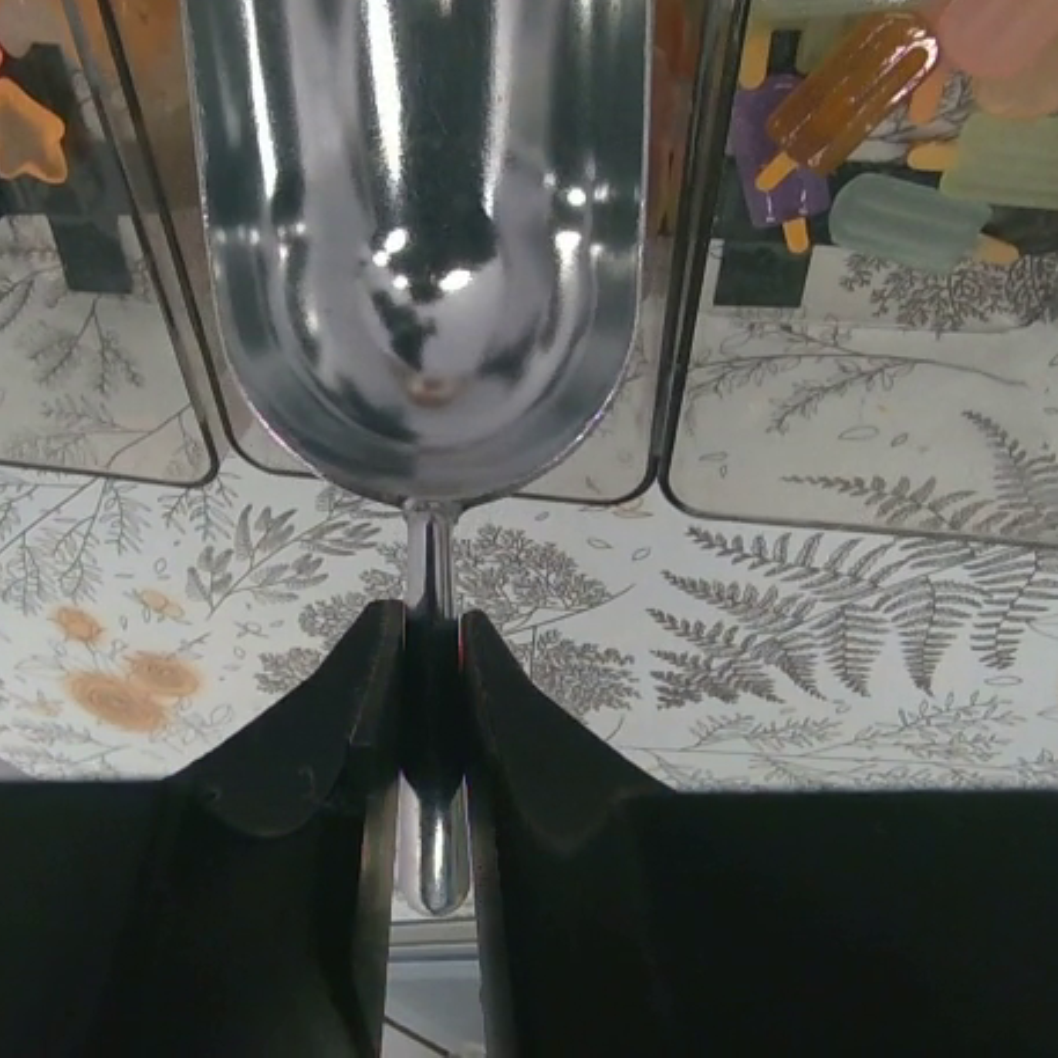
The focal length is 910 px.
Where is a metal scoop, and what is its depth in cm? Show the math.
Position in the image: (420, 114)
Opposite edges: (218, 307), (635, 307)
Span in pixels = 635 - 218 = 417 px
Actual span ≈ 5.9 cm
Distance = focal length * actual span / span in pixels = 910 * 5.9 / 417 = 12.9 cm
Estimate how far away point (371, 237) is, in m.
0.12
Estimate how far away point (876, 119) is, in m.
0.16
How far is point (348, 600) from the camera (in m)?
0.30
